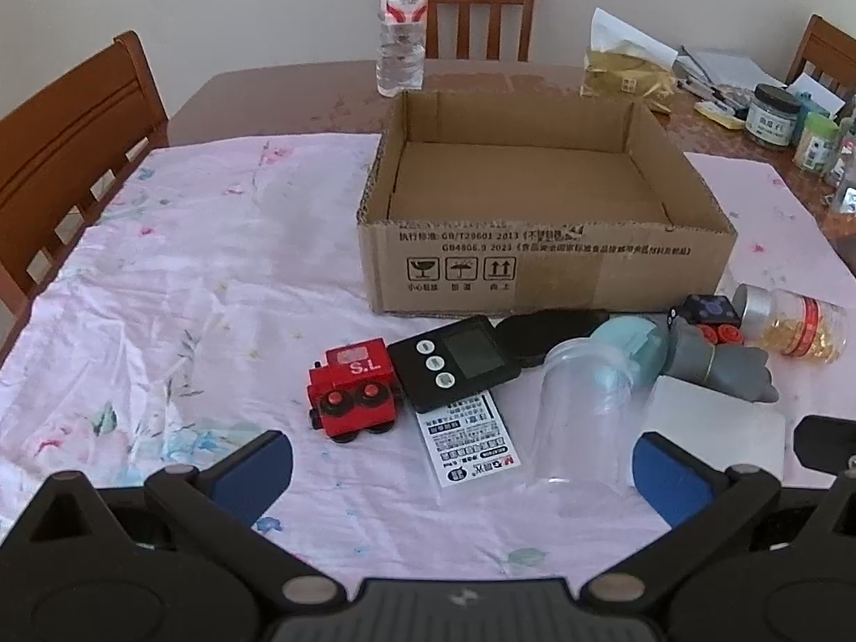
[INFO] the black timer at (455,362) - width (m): 0.06
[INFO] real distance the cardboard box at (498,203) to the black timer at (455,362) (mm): 179
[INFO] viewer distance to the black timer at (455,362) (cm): 31
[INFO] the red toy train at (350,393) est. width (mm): 50
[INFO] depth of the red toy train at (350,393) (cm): 28
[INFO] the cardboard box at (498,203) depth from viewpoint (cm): 44
